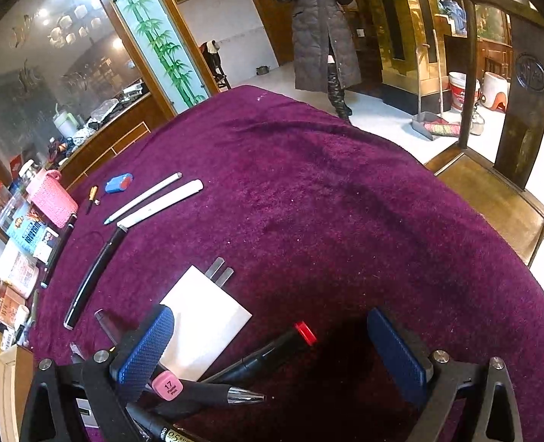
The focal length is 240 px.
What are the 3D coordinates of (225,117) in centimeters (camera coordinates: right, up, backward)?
(-8.3, 18.8, -38.9)

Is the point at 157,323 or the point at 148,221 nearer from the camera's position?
the point at 157,323

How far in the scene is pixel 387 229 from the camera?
0.138 metres

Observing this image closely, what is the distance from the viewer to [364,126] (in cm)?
163.6

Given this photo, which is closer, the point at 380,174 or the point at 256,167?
the point at 380,174

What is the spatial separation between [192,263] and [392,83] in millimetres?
2139

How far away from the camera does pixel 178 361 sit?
10.0cm

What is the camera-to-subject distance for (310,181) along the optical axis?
0.197 metres

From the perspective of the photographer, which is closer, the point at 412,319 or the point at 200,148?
the point at 412,319

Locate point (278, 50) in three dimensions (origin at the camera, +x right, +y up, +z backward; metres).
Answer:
(0.137, 3.343, -3.699)

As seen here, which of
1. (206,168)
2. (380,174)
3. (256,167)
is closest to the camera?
(380,174)

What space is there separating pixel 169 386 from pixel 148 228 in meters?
0.196

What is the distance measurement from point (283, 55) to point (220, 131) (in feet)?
15.344

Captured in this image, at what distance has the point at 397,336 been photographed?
7.5 cm

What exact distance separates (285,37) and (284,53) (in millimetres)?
380

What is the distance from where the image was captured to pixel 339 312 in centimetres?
11.7

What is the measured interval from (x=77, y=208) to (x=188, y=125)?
33.7 cm

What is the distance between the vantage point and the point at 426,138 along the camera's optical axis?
4.354 feet

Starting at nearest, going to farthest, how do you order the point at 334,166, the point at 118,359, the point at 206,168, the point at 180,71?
1. the point at 118,359
2. the point at 334,166
3. the point at 206,168
4. the point at 180,71

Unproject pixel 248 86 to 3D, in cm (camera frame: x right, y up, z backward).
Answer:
(-5.6, 33.6, -51.2)

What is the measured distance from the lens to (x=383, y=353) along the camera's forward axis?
0.271 ft

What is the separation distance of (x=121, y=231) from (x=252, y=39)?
15.164 feet

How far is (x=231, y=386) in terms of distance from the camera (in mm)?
86
